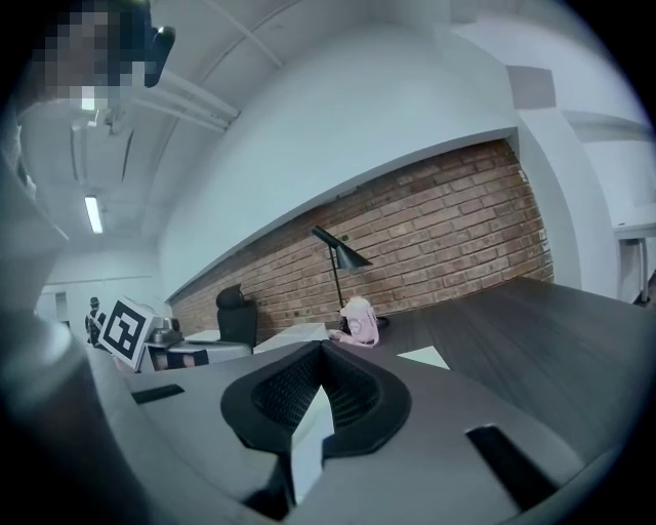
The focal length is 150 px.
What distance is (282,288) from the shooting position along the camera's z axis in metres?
1.033

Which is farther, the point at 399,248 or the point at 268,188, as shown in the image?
the point at 268,188

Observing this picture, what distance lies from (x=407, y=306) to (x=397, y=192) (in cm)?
56.7

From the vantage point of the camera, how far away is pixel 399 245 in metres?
0.704

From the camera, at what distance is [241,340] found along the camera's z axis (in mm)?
984

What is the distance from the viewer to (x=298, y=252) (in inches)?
37.79

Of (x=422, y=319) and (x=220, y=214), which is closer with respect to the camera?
(x=422, y=319)

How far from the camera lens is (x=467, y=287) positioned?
56.4 cm

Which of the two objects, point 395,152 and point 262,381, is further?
point 395,152

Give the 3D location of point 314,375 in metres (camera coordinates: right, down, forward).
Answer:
(-0.007, 0.079, 0.096)

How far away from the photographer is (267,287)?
43.39 inches

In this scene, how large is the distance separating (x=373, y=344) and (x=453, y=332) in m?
0.257

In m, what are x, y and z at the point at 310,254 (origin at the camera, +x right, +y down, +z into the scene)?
(-0.088, -0.056, 0.925)

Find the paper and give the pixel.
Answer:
(305, 441)

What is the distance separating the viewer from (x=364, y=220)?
2.539 ft

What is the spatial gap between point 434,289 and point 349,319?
1.457 feet

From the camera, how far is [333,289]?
2.844ft

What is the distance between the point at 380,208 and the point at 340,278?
1.392 feet
